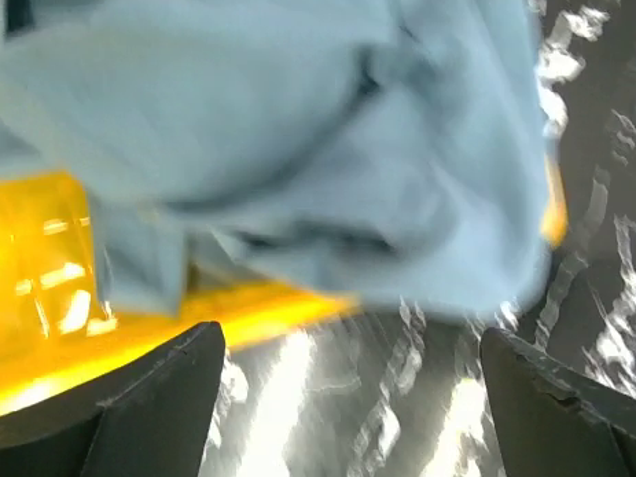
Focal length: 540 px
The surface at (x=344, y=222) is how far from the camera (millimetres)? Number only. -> 191
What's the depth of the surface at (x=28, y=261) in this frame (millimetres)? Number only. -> 276
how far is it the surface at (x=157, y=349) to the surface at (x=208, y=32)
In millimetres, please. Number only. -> 103
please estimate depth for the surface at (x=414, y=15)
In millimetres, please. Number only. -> 215
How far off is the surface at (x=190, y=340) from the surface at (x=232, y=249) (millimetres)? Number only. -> 120
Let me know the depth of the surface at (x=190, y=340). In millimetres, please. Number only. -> 129
